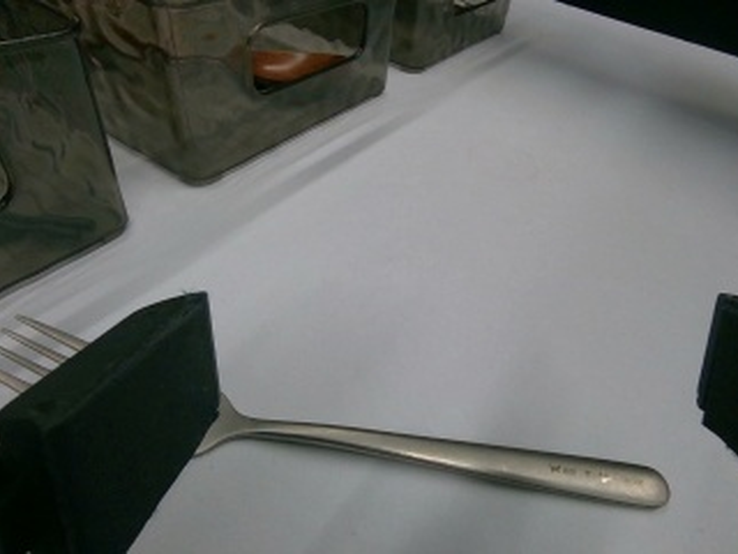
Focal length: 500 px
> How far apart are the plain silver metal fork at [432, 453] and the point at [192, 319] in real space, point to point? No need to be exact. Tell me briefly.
approx 4 inches
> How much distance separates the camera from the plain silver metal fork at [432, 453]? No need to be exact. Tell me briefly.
Estimated at 6 inches.
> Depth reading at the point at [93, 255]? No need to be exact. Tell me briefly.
Looks like 8 inches.
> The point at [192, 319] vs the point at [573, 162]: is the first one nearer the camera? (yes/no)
yes
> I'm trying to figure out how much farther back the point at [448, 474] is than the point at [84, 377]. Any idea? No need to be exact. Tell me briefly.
3 inches more distance.
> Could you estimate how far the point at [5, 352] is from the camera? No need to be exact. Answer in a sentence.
It's about 6 inches away.
